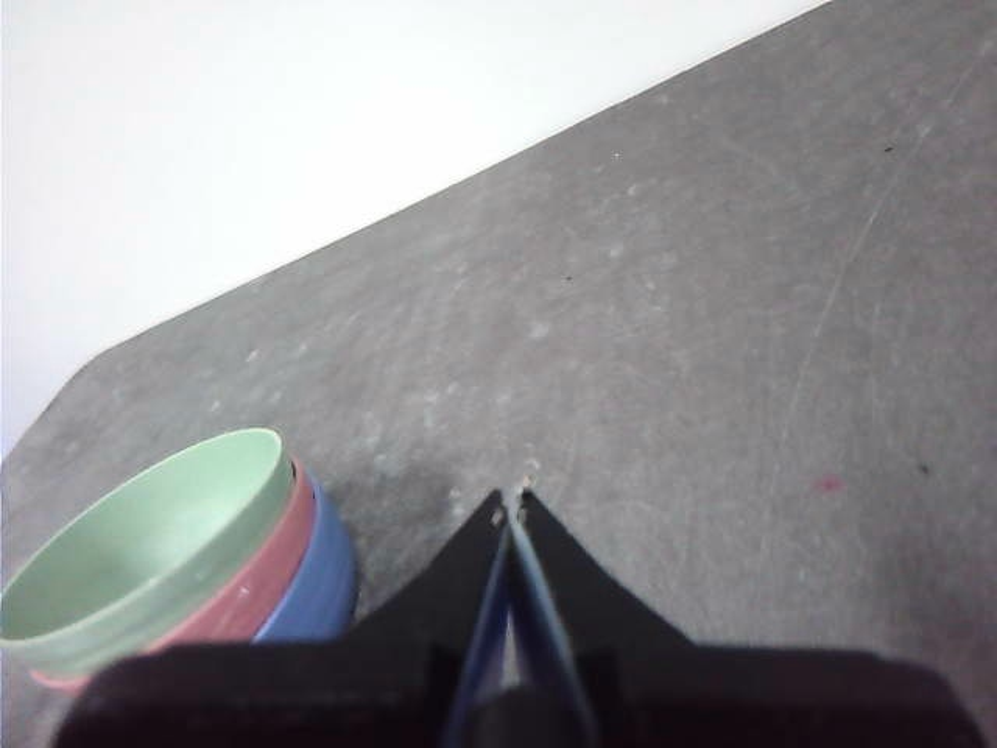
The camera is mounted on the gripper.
> Viewed in portrait after a clockwise quarter-turn, does the blue bowl at [313, 611] lie toward the top or bottom?
A. bottom
B. top
B
> Is the horizontal gap from the blue bowl at [313, 611] to the left edge bigger than half the image width?
A. yes
B. no
B
